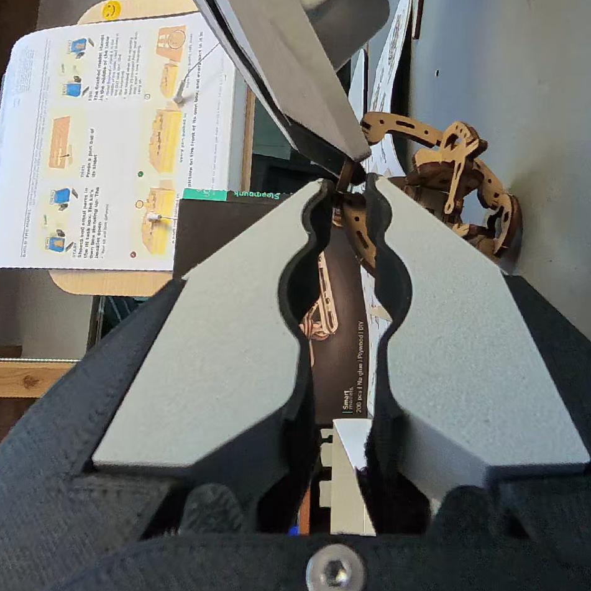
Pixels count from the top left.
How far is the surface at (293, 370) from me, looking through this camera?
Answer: 8 centimeters
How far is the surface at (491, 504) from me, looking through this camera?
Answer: 6 centimeters
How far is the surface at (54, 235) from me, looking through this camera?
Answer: 58 centimeters
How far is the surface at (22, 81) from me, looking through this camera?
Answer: 60 centimeters
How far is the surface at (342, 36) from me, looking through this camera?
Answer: 17 centimeters
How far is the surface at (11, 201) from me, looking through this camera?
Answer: 60 centimeters
